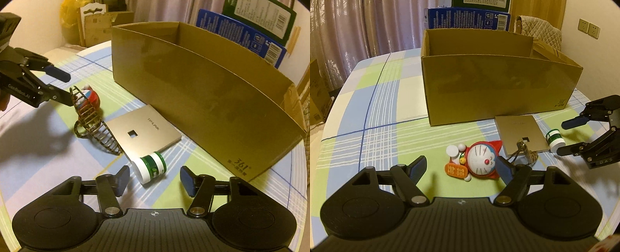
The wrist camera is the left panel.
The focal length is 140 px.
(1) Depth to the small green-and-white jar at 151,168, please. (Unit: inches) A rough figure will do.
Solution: The camera is 6 inches from the small green-and-white jar at 151,168.
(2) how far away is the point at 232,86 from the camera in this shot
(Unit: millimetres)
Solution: 129 millimetres or so.
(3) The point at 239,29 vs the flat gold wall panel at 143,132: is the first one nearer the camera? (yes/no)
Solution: No.
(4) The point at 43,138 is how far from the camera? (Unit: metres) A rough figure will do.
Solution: 0.19 metres.
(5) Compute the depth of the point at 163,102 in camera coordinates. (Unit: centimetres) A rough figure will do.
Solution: Close to 23 centimetres.
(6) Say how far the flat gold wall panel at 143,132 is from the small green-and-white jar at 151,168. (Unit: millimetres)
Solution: Best guess: 72 millimetres.
